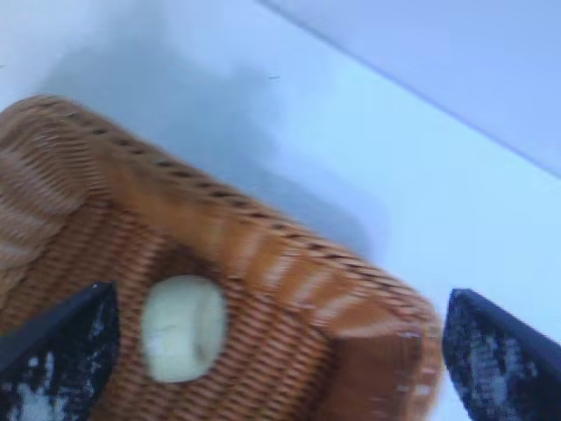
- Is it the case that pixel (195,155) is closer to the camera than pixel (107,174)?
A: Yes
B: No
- B
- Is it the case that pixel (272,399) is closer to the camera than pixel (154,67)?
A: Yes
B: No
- A
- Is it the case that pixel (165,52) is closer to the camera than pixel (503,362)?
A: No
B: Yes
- A
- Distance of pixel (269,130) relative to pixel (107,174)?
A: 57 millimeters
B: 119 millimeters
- B
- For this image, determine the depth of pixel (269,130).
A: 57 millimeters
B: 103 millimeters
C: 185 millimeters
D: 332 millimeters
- D
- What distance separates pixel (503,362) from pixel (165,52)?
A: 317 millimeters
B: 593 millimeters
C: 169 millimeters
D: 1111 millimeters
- A
